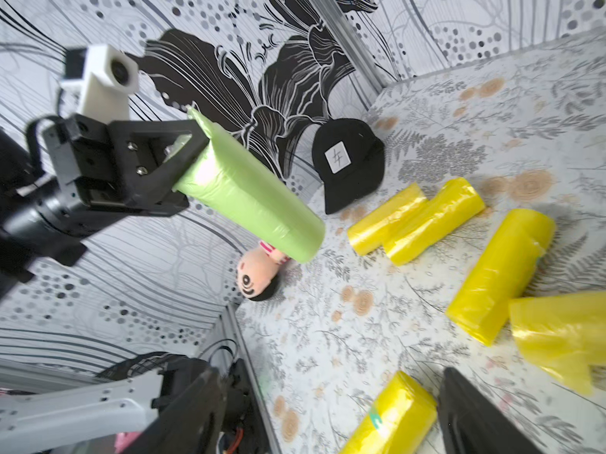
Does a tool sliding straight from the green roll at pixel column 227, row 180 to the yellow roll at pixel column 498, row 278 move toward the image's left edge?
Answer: no
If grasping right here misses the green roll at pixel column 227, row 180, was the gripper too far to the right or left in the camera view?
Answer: right
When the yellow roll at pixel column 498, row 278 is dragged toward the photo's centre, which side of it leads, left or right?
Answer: left
